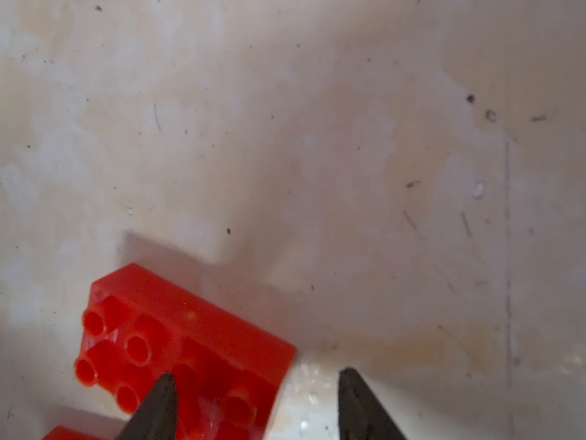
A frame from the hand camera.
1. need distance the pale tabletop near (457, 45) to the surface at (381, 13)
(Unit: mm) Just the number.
21
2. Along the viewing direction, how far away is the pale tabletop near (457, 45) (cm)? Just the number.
9
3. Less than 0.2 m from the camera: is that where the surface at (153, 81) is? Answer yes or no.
Yes.
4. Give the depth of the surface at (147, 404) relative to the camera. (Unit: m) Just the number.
0.08
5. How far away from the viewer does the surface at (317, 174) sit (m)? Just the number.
0.11
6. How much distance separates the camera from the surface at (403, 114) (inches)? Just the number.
4
